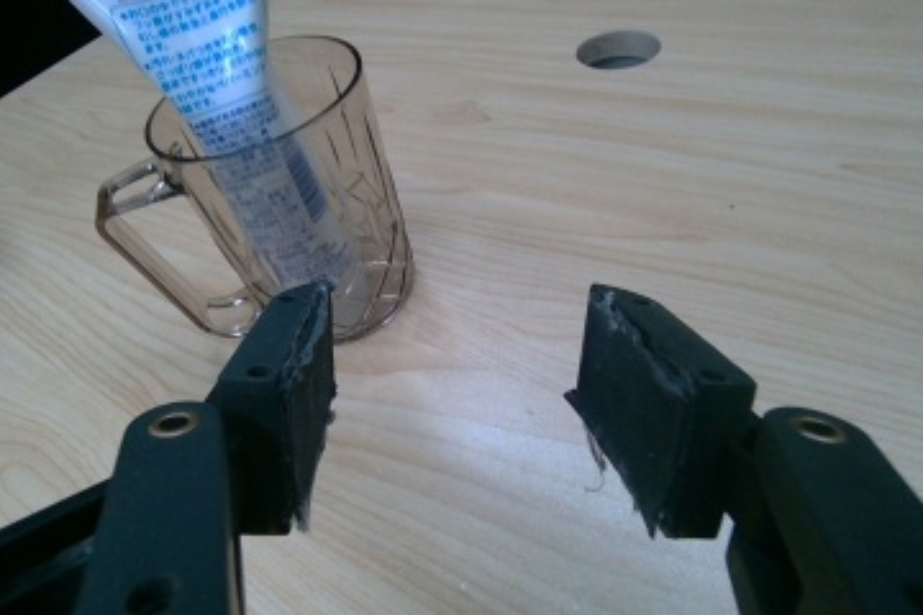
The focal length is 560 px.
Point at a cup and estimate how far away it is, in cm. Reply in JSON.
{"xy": [332, 139], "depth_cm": 17.5}
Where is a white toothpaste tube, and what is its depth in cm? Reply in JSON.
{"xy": [191, 42], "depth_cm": 15.5}
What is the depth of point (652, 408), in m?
0.078
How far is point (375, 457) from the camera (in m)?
0.201
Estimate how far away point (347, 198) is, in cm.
19.4
